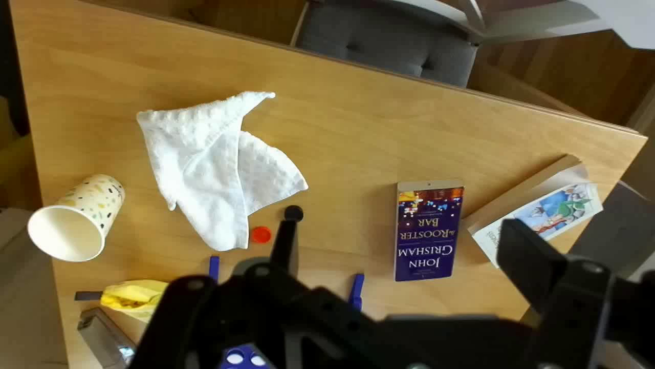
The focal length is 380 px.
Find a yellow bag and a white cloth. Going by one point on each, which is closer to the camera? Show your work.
Yellow bag: pixel (133, 296), depth ~ 63.6 cm
White cloth: pixel (223, 175), depth ~ 55.2 cm
Comparison: 55.2 < 63.6
Closer to the camera: white cloth
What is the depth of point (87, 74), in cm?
49.1
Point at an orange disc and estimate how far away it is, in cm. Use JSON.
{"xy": [260, 232], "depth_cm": 63.2}
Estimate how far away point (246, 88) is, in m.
0.512
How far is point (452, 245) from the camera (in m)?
0.642
